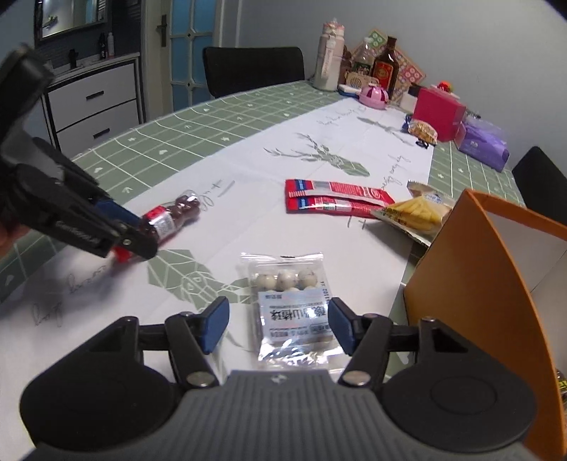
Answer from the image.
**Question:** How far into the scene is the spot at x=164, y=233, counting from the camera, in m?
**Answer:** ~0.228 m.

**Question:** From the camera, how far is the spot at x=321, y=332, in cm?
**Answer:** ~16.2 cm.

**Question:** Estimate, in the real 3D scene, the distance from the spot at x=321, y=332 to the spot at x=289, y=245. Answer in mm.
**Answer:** ~109 mm.

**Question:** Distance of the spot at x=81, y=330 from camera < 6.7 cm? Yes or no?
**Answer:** No.

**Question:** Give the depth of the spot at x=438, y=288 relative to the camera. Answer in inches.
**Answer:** ~6.6 in.

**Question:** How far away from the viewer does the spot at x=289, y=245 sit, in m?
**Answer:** ~0.256 m.

